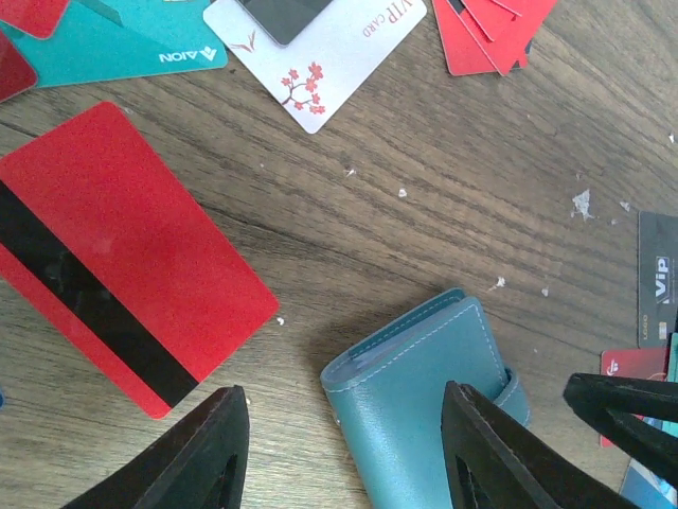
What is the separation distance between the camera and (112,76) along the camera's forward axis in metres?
0.125

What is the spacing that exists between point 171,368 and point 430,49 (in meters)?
0.166

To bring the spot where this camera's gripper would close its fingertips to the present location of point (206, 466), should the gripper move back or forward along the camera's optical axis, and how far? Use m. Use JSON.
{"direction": "back", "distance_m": 0.029}

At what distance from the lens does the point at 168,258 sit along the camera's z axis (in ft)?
0.431

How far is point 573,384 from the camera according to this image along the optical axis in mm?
153

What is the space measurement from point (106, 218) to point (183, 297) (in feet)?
0.108

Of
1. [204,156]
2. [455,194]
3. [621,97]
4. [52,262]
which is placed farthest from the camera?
[621,97]

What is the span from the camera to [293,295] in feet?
0.495

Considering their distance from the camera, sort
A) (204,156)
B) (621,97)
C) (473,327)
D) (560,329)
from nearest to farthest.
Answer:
(204,156) → (473,327) → (560,329) → (621,97)

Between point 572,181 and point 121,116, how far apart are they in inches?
8.61

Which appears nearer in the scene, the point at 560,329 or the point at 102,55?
the point at 102,55

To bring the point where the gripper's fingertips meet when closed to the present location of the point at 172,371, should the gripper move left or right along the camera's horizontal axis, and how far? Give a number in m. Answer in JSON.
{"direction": "left", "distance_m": 0.055}

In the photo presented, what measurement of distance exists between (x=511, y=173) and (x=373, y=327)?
0.106 m

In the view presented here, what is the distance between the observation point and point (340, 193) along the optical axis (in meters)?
0.160

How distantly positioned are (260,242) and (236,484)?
0.265ft

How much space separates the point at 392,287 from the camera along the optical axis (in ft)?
0.559

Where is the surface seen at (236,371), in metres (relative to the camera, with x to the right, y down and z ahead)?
(-0.036, 0.038, 0.140)

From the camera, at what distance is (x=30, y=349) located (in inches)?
4.50

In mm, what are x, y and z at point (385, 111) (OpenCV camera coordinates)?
(17, -60, 171)

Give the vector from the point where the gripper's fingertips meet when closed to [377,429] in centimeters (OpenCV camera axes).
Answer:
(1.1, 2.3, 4.5)

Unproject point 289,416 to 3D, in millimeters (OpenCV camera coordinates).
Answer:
(-19, 57, 149)

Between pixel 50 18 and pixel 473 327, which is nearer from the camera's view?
pixel 50 18

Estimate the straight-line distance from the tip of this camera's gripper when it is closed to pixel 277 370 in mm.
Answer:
58

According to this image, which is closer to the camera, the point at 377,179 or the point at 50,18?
the point at 50,18

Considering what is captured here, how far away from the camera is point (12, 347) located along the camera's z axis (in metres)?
0.112

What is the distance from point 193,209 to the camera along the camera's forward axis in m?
0.135

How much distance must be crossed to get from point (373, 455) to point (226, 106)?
0.129m
